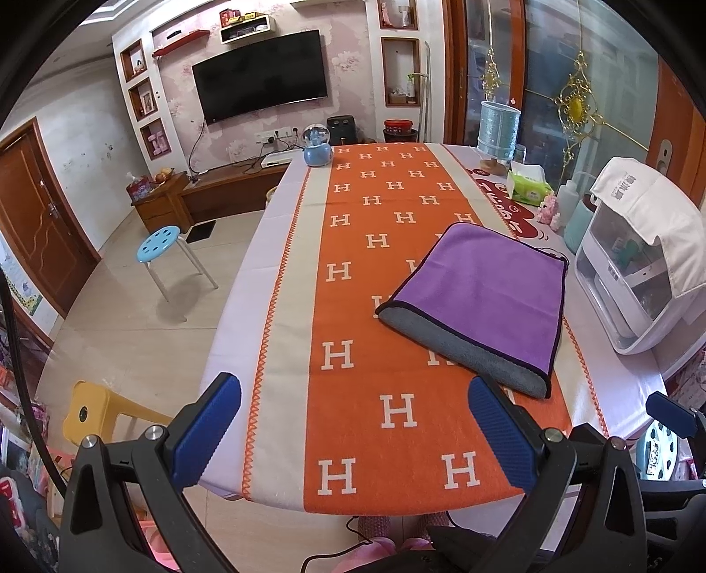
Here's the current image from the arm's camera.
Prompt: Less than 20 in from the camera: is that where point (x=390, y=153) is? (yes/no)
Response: no

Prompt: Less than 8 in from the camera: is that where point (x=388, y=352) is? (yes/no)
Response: no

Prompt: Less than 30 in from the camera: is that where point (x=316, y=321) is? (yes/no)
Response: yes

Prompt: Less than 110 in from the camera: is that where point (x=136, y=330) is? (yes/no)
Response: yes

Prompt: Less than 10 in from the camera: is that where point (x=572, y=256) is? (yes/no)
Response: no

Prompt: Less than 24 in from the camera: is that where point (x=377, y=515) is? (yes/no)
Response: yes

